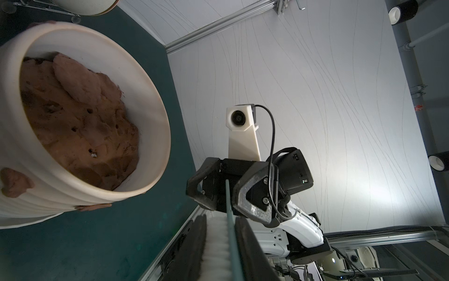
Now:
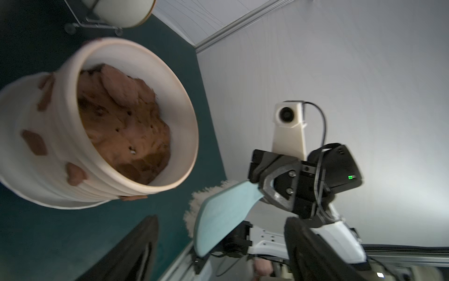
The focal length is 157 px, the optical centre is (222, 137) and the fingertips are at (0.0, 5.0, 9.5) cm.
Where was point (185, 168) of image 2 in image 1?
[155, 172]
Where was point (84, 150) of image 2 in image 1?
[30, 151]
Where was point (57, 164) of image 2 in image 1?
out of view
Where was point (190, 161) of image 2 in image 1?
[162, 164]
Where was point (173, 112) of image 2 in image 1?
[142, 112]
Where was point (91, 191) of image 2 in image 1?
[38, 203]
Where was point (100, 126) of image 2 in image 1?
[52, 125]
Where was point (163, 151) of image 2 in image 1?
[130, 154]
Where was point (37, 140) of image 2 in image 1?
out of view
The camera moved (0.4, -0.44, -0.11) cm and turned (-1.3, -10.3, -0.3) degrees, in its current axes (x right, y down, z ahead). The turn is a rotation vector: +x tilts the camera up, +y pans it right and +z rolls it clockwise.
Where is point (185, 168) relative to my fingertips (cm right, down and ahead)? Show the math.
In image 1: (155, 172)
Lens distortion: small
Corrected for the turn = (155, 172) rotated by (1.3, 10.3, 0.3) degrees = (186, 166)
Shift in y = 166 - 168 = -2 px, too small to triangulate
Estimated depth ≈ 26.9 cm
Right of the camera ≈ -6.4 cm
Down from the camera ≈ 5.1 cm
From the fingertips = (right, down, depth) - fingertips = (-6.4, 5.1, 26.9) - (0.0, 5.0, 9.5) = (-6.4, 0.1, 17.4) cm
Between the fingers? no
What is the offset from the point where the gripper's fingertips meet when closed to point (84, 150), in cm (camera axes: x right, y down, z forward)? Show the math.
In image 1: (30, 151)
Lens distortion: small
Corrected for the turn = (30, 151) rotated by (1.3, 10.3, 0.3) degrees = (88, 145)
Shift in y = 145 - 150 = -5 px, too small to triangulate
Estimated depth ≈ 13.9 cm
Right of the camera = (x - centre x) * depth / focal length = (84 - 222) * 13.9 / 157 = -12.2 cm
Down from the camera = (y - centre y) * depth / focal length = (150 - 137) * 13.9 / 157 = 1.2 cm
From the fingertips = (right, down, depth) - fingertips = (-12.2, 1.2, 13.9) - (0.0, 5.0, 9.5) = (-12.2, -3.8, 4.4) cm
Between the fingers? no
